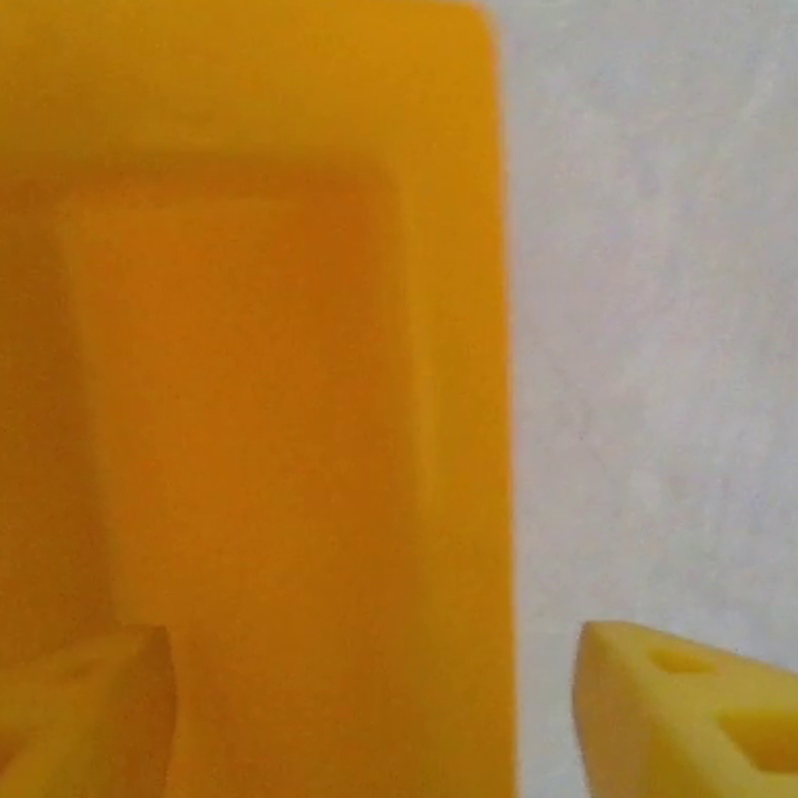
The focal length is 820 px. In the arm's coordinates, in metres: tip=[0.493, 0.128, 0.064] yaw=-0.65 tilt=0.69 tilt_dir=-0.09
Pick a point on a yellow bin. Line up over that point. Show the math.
Yellow bin: at (106, 265)
Where the gripper would land: (373, 666)
Offset right in the picture ~ -0.016 m
Offset up in the picture ~ 0.046 m
Picture right, in the arm's axes = (cos(yaw), sin(yaw)) = (cos(-0.65), sin(-0.65)) = (0.796, -0.605)
Picture up, in the arm's axes = (-sin(yaw), cos(yaw)) = (0.605, 0.796)
Move = offset right * picture right + offset up * picture up = -0.016 * (0.796, -0.605) + 0.046 * (0.605, 0.796) = (0.015, 0.046) m
Target = tip + move = (0.493, 0.128) + (0.015, 0.046) = (0.508, 0.174) m
Length of the move = sqrt(0.015**2 + 0.046**2) = 0.048 m
Lined up to begin with (within 0.02 m)? 0.048 >= 0.02, so no
